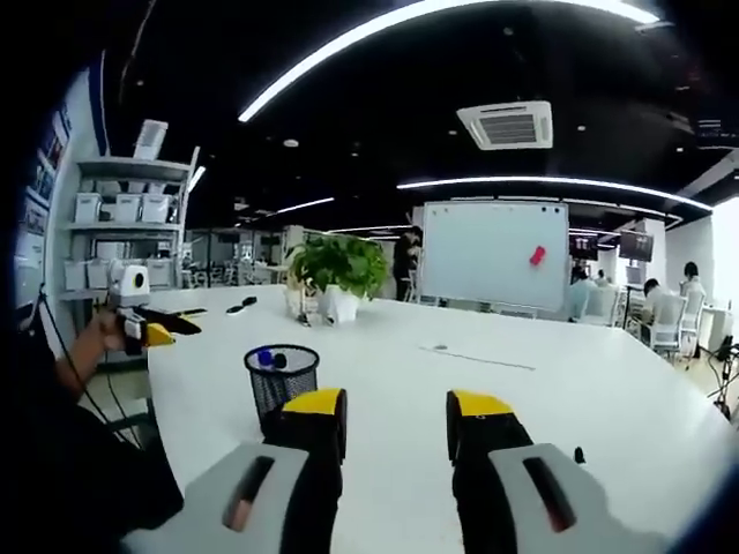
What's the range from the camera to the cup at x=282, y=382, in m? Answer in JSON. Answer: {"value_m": 0.213}
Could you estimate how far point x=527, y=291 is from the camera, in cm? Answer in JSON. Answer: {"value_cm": 119.4}
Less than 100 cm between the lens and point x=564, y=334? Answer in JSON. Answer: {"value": true}
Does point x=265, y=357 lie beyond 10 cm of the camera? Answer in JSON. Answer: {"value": true}
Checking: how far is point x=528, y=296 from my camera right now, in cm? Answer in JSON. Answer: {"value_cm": 119.0}
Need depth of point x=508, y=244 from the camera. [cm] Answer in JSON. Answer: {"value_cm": 124.2}
